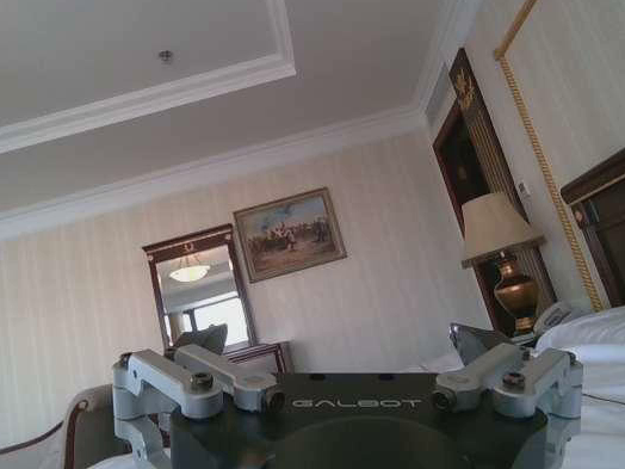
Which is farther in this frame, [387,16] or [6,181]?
[6,181]

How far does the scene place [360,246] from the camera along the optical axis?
362.6 centimetres

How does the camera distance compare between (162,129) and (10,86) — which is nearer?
(10,86)

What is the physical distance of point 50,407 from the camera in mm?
3499

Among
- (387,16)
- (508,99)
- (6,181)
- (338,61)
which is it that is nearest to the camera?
(508,99)

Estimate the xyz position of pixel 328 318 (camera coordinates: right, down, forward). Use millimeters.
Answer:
(123, 627, 3531)

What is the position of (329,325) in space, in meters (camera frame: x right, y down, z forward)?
(0.131, 0.679, 3.520)

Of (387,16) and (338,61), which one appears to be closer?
(387,16)

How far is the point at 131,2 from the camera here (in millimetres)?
2195

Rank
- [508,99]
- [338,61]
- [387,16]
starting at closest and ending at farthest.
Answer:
[508,99]
[387,16]
[338,61]

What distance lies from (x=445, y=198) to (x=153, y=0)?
2.466 meters

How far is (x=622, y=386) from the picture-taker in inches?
23.00

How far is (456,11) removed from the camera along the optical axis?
2.592m

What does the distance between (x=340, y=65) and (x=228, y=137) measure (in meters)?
1.048

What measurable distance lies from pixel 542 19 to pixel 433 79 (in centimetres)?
146.9

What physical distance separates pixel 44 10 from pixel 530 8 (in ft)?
7.029

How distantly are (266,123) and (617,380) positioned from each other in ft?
10.265

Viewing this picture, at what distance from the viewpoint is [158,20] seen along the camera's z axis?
2.355 metres

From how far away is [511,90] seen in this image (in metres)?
2.235

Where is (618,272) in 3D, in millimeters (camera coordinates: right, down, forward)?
(1156, 145, 1740)

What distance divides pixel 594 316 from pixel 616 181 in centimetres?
48.8

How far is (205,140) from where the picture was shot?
347.4 centimetres

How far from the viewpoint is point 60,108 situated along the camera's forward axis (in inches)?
110.99
